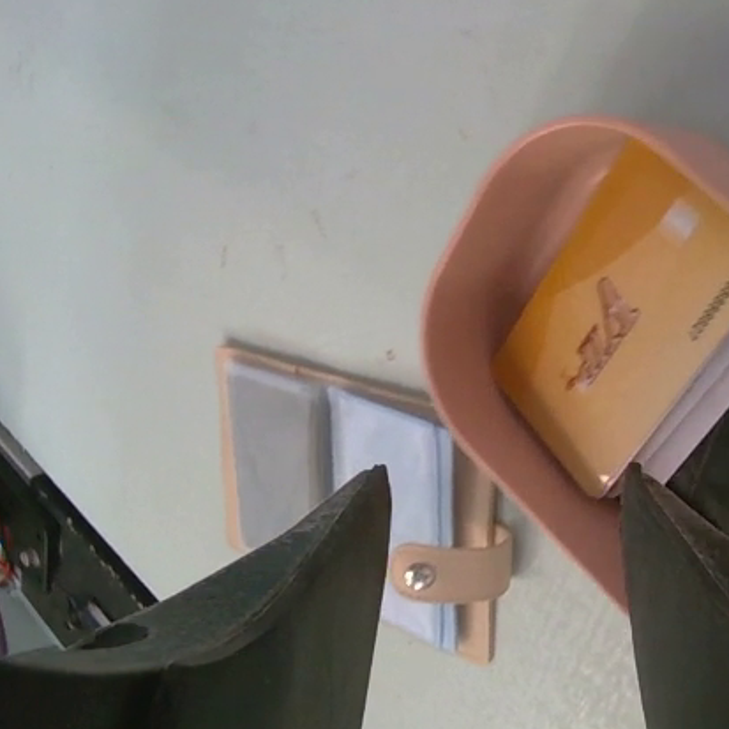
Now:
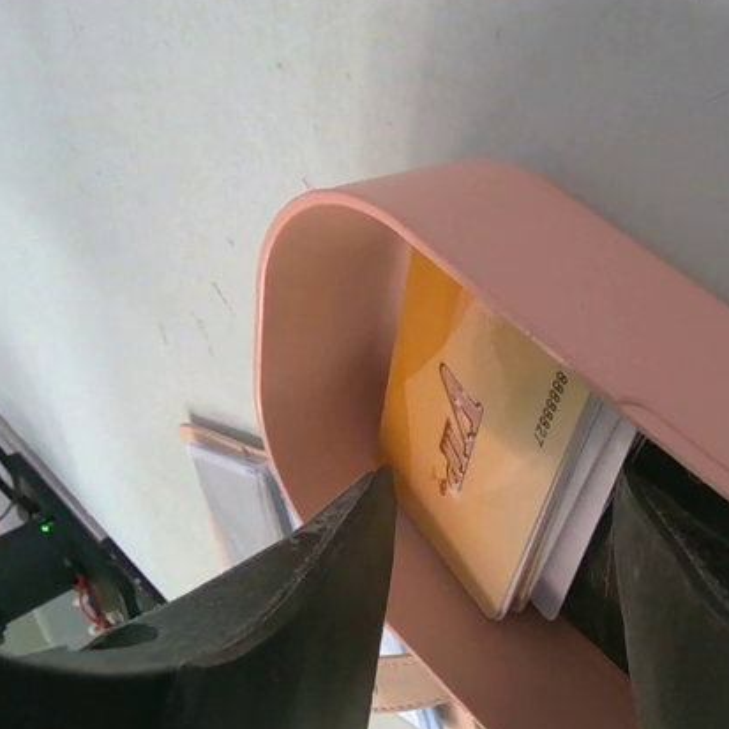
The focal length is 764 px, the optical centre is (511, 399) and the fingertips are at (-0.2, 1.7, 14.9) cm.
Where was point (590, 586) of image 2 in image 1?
[705, 465]
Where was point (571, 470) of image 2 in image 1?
[702, 374]
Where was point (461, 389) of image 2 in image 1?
[620, 298]
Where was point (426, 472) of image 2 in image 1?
[554, 371]
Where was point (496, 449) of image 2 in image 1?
[643, 347]
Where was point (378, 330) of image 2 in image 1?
[526, 253]
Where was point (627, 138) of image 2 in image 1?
out of view
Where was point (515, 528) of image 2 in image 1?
[640, 417]
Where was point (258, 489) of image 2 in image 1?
[309, 407]
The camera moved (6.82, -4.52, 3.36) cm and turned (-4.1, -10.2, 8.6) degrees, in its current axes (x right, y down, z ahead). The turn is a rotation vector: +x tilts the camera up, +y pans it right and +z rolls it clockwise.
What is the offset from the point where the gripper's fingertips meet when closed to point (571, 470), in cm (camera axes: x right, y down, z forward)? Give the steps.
Match in image 1: (702, 374)
Lens distortion: small
With the camera's turn undone = (702, 374) rotated by (4.1, 10.2, -8.6) degrees = (846, 275)
Disparity in x = 846 - 571 = 275 px
Pixels from centre = 846 - 511 = 335 px
Depth = (focal length · move right - pixels from centre · move ahead) / disparity = (764 · 6.82 - 335 · 3.36) / 275 = (5210.48 - 1125.6) / 275 = 4084.88 / 275 = 14.9 cm
Right of the camera = (x - centre x) · depth / focal length = (571 - 511) · 14.9 / 764 = 1.2 cm
Down from the camera = (y - centre y) · depth / focal length = (470 - 399) · 14.9 / 764 = 1.4 cm
Offset = (right, down, depth) - fingertips = (1.2, 1.4, 14.9) - (-0.2, 1.7, 14.9) = (1.4, -0.3, 0.0) cm
Between the fingers? yes
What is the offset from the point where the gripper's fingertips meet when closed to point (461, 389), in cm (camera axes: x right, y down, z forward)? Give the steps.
Match in image 1: (620, 298)
Lens distortion: small
With the camera's turn undone = (620, 298) rotated by (4.1, 10.2, -8.6) degrees = (744, 210)
Disparity in x = 744 - 461 = 283 px
Pixels from centre = 744 - 511 = 233 px
Depth = (focal length · move right - pixels from centre · move ahead) / disparity = (764 · 6.82 - 233 · 3.36) / 283 = (5210.48 - 782.88) / 283 = 4427.6 / 283 = 15.6 cm
Right of the camera = (x - centre x) · depth / focal length = (461 - 511) · 15.6 / 764 = -1.0 cm
Down from the camera = (y - centre y) · depth / focal length = (389 - 399) · 15.6 / 764 = -0.2 cm
Offset = (right, down, depth) - fingertips = (-1.0, -0.2, 15.6) - (-0.2, 1.7, 14.9) = (-0.8, -1.9, 0.7) cm
Between the fingers? no
